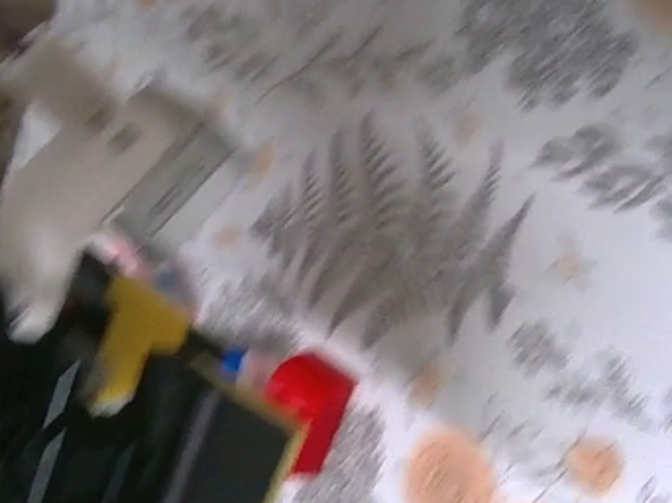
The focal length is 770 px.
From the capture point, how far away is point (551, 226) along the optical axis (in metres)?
0.275

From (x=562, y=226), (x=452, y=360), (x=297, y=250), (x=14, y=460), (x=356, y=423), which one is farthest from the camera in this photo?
(x=297, y=250)

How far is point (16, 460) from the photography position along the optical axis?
207 millimetres

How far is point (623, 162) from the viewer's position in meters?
0.261

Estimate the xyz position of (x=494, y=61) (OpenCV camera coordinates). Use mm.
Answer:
(61, -73, 305)

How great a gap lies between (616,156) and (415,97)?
0.097 meters

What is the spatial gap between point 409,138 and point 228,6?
172mm

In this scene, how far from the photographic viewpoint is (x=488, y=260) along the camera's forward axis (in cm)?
29.0

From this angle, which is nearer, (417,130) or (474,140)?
(474,140)

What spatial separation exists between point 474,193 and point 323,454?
127mm

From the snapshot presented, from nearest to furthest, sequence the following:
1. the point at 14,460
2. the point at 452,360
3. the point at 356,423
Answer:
1. the point at 14,460
2. the point at 452,360
3. the point at 356,423

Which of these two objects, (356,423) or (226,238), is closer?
(356,423)

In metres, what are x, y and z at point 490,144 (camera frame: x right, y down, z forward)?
(0.059, -0.040, 0.299)

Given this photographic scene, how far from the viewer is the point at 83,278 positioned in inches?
8.67

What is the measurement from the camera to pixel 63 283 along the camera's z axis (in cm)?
20.9

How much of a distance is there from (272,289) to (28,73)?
180 millimetres

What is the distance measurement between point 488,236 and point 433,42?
3.60 inches

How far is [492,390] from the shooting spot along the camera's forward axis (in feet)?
0.916

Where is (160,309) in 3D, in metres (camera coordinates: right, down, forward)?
(-0.067, 0.022, 0.289)

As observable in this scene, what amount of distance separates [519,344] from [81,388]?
154 millimetres

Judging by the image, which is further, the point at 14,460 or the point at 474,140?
the point at 474,140

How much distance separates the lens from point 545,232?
0.905ft

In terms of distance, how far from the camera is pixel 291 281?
1.197 ft
